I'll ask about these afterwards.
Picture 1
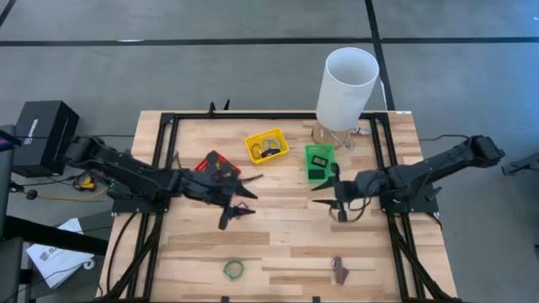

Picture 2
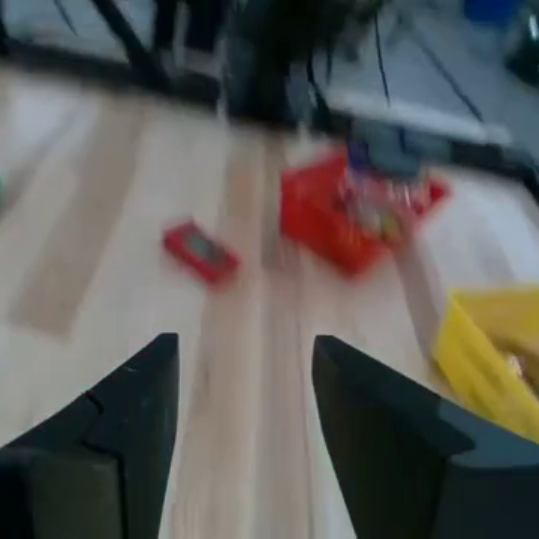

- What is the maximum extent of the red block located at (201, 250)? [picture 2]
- Approximately 6.7 centimeters.
